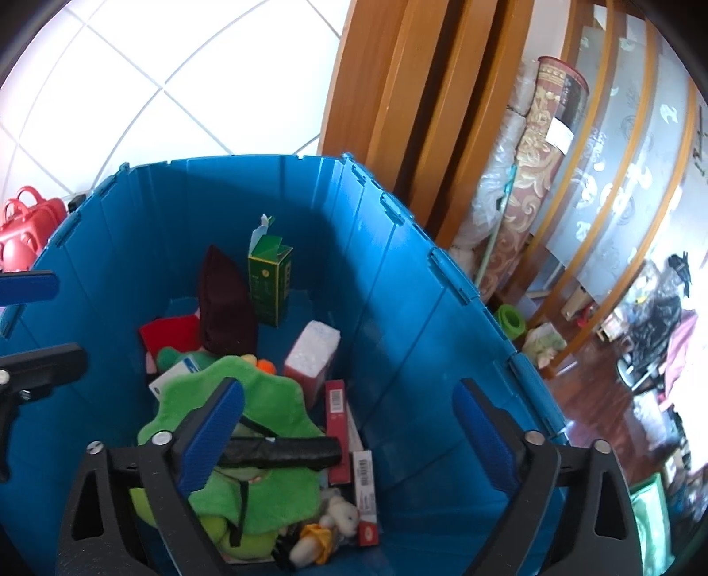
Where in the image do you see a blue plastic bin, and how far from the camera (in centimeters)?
(398, 310), 28.2 centimeters

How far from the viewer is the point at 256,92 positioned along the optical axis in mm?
508

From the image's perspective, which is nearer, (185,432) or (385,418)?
(185,432)

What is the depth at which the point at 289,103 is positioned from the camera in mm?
557

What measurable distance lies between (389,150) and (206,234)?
46.3 cm

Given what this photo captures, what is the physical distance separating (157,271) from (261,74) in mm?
527

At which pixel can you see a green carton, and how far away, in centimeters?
(271, 282), 43.4 centimeters

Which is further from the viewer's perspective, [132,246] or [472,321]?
[132,246]

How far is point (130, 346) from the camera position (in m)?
0.294

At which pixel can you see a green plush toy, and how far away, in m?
(265, 398), 0.286 m

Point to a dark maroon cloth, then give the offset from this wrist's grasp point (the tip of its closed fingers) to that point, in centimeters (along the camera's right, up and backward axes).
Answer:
[226, 306], offset (-18.0, 2.8, -24.3)

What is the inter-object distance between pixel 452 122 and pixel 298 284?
22.58 inches

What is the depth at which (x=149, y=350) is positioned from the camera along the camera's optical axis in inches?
12.52

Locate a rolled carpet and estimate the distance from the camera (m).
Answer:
[531, 200], 0.747 m

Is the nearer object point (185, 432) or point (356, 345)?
point (185, 432)

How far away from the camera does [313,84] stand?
0.535 meters

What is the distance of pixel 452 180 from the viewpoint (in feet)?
2.370

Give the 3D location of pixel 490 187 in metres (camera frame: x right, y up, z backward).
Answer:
(0.449, 0.359, -0.731)

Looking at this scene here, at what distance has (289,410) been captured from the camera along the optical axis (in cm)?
29.9

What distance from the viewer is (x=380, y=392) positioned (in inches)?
12.25

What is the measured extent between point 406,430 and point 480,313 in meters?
0.153

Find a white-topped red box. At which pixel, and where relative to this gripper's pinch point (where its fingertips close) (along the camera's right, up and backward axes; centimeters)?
[309, 358], offset (-5.2, -3.8, -21.5)

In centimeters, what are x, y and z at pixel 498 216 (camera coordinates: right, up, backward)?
(51.0, 28.5, -79.8)
